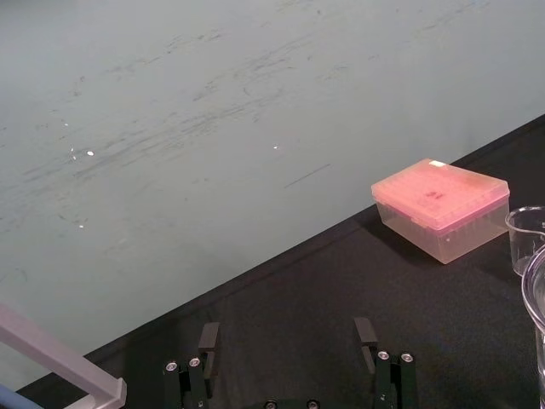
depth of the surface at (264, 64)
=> 24.5 inches
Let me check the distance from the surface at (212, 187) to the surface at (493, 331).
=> 20.8 inches
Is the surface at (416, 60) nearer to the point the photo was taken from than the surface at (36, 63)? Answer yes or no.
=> No
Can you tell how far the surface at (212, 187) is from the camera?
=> 26.5 inches
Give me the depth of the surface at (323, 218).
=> 29.6 inches
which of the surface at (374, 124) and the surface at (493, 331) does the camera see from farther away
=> The surface at (374, 124)
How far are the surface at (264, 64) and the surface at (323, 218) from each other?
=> 13.4 inches
